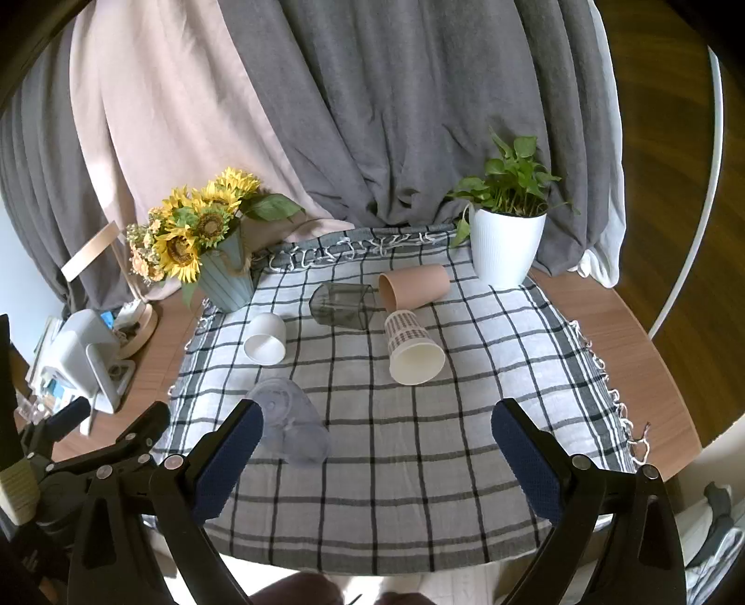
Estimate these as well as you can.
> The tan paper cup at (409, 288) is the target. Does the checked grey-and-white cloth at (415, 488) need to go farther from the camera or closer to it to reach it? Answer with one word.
farther
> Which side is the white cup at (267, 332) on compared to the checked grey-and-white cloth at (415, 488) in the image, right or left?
left
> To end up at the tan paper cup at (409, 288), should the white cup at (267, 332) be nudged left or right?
right
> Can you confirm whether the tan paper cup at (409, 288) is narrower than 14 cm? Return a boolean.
true
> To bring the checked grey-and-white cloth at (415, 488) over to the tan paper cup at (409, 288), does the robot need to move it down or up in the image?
up
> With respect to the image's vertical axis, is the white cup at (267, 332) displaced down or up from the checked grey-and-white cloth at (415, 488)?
up
